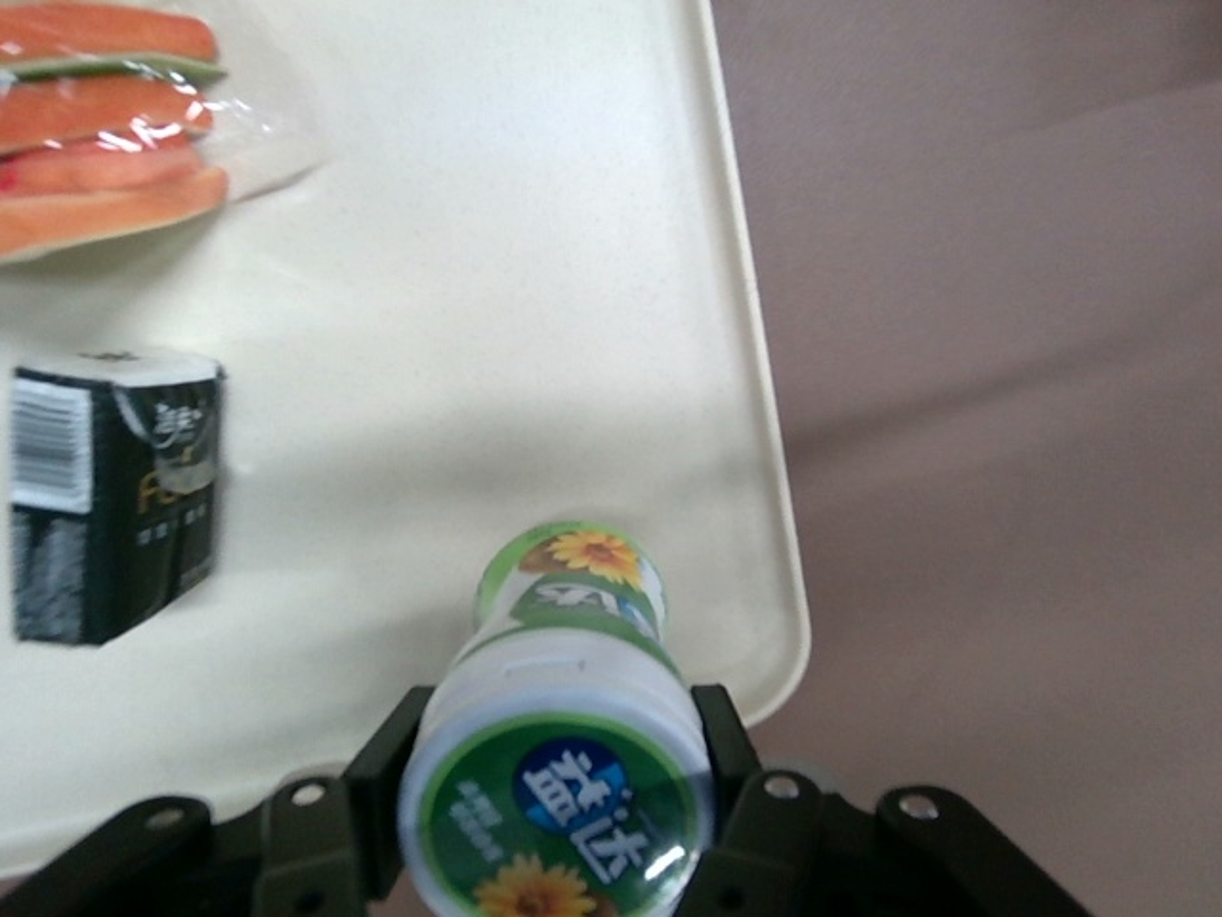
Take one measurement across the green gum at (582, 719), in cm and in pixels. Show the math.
Real size ~ 4.6 cm
Edge pixels: (421, 719), (699, 719)
Apparent size = 699 - 421 = 278 px
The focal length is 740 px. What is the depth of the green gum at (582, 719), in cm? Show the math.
Depth = focal length * real size / apparent size = 740 * 4.6 / 278 = 12.2 cm
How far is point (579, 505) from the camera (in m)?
0.243
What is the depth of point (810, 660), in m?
0.260
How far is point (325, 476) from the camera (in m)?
0.238
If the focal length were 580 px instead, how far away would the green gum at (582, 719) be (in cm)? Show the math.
Depth = focal length * real size / apparent size = 580 * 4.6 / 278 = 9.6 cm
